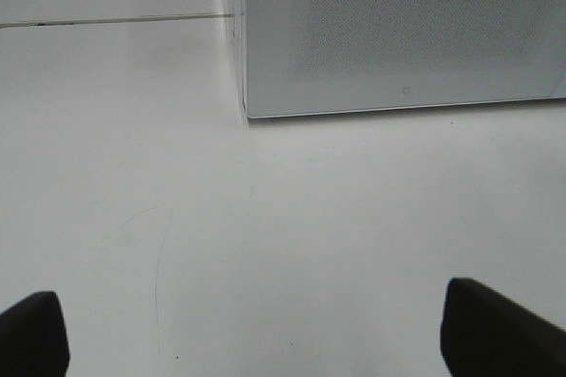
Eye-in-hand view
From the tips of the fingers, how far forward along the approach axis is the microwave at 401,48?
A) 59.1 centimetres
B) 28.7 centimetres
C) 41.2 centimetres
C

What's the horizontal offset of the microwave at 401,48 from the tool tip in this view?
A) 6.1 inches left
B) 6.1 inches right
B

